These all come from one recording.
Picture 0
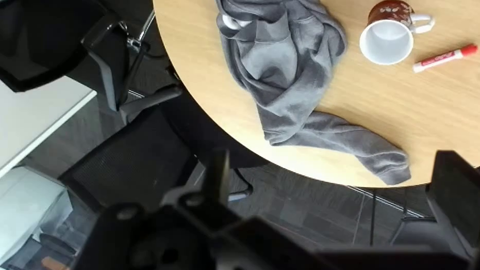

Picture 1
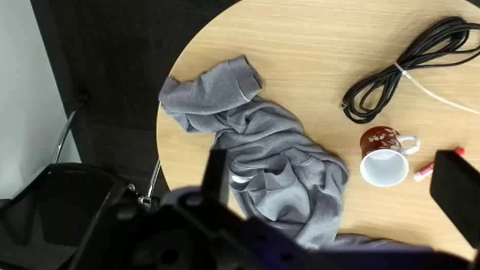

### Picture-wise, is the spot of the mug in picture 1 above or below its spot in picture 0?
below

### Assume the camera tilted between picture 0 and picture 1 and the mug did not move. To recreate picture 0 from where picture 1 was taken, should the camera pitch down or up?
down

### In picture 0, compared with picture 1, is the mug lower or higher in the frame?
higher

